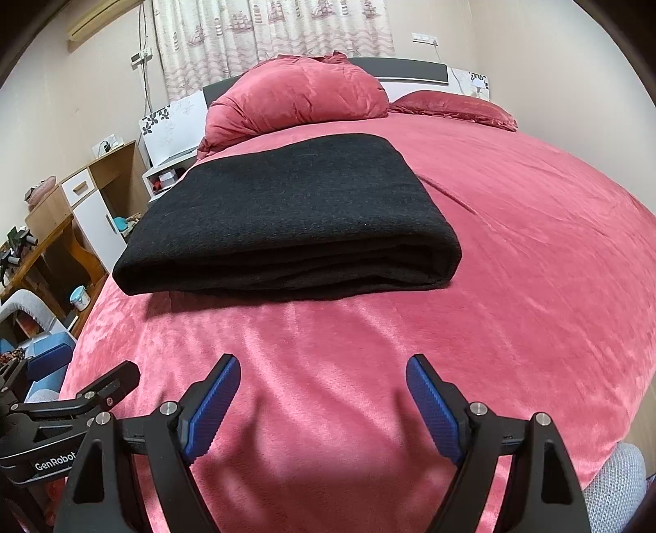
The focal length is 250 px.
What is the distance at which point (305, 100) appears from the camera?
915 mm

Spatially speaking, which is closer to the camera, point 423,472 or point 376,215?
point 423,472

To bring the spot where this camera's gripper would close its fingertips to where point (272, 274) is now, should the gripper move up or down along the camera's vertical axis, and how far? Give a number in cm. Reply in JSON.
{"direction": "up", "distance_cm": 4.4}

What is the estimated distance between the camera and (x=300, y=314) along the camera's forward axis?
0.654ft

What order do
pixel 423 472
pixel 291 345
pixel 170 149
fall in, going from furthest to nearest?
pixel 170 149 > pixel 291 345 > pixel 423 472

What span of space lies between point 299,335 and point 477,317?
0.457 feet

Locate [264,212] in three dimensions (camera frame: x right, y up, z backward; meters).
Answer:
(-0.046, 0.056, -0.190)

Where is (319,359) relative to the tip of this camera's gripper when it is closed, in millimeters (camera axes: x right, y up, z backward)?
(-3, -16, -40)

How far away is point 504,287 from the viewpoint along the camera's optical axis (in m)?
0.182

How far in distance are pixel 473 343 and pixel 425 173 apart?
326mm

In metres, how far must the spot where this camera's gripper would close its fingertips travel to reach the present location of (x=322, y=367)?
0.040

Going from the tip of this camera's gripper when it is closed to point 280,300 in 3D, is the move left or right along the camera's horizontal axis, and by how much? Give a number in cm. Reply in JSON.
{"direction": "left", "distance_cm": 3.7}

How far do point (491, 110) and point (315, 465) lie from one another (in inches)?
63.66

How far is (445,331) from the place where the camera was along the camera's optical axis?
166 millimetres

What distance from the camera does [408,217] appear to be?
0.552 ft

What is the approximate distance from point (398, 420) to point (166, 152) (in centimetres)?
197.1

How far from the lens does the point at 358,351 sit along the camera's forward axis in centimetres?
16.8

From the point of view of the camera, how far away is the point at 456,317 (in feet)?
0.566

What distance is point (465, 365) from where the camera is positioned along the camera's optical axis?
0.471 feet

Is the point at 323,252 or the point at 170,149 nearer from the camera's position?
the point at 323,252

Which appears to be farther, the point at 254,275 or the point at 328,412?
the point at 254,275

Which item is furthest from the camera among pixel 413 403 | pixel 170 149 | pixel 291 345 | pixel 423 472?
pixel 170 149

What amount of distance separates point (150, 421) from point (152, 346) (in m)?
0.169

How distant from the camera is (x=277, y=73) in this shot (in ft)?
2.805

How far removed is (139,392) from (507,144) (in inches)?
39.92

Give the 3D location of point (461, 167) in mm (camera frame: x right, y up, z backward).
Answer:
(269, 225, -394)

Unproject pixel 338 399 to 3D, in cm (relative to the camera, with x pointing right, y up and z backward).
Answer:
(1.0, -7.2, -14.6)
